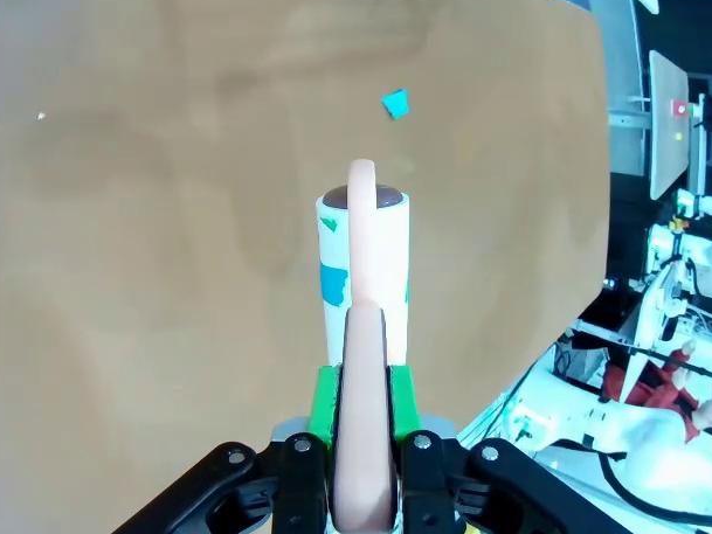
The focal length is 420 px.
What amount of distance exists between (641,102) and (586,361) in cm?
283.7

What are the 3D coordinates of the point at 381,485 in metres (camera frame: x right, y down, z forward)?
(0.007, 0.056, 0.099)

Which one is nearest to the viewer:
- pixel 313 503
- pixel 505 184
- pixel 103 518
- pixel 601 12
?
pixel 313 503

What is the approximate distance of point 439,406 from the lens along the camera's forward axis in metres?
0.493

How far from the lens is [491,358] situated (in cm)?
55.6

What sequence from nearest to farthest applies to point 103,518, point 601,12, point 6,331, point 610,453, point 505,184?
point 6,331, point 103,518, point 505,184, point 610,453, point 601,12

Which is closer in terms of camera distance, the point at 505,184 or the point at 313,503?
the point at 313,503

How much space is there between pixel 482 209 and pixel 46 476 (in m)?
0.492

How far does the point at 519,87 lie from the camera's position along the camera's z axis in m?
0.475

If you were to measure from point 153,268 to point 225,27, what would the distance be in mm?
168

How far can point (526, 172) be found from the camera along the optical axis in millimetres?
519

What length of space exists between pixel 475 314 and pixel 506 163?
0.190m

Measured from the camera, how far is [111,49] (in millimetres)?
203

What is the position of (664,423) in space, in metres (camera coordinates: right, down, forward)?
(0.613, 0.306, 0.640)

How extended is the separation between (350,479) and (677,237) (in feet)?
6.349

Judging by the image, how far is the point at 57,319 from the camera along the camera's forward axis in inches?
8.52

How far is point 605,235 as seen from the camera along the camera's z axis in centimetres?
79.9

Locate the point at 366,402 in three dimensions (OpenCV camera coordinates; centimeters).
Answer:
(0.3, 4.1, 12.5)

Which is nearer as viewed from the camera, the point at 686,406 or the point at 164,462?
the point at 164,462

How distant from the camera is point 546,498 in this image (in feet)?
0.264

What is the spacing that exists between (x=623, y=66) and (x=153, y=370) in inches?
177.54

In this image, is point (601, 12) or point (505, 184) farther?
point (601, 12)

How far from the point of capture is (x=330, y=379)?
14.1 centimetres
